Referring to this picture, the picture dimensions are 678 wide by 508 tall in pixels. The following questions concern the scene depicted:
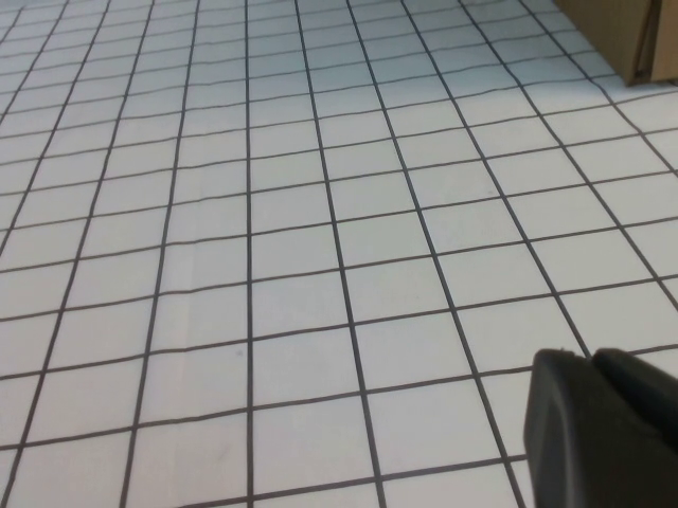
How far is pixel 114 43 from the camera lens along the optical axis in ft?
1.826

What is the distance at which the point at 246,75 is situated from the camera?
0.487 metres

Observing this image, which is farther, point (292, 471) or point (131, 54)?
point (131, 54)

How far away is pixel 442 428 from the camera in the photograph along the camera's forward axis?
0.247 meters

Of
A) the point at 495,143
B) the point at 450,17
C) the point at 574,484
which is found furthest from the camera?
the point at 450,17

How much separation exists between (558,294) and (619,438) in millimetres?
214

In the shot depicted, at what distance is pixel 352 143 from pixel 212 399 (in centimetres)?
19.6

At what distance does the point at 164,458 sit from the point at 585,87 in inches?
13.32

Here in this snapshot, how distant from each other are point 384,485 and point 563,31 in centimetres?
38.3

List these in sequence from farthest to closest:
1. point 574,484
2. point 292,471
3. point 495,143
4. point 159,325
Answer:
1. point 495,143
2. point 159,325
3. point 292,471
4. point 574,484

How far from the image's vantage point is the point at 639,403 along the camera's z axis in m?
0.095

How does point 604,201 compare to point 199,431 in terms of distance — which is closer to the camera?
point 199,431

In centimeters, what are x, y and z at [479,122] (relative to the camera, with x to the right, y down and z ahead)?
(8.6, -8.6, 40.2)

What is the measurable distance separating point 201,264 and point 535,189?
0.593ft

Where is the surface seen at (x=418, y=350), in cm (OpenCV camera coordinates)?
(3.3, 3.9, 27.5)

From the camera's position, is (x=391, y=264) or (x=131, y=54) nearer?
(x=391, y=264)

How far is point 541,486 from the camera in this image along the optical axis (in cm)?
10.6

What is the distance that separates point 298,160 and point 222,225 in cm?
7.0

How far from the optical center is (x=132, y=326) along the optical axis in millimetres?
304

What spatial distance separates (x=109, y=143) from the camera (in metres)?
0.432

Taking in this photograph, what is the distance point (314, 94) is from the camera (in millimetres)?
452

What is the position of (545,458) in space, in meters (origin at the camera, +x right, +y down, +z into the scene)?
(0.033, 0.032, 0.104)

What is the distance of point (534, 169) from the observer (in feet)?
1.182
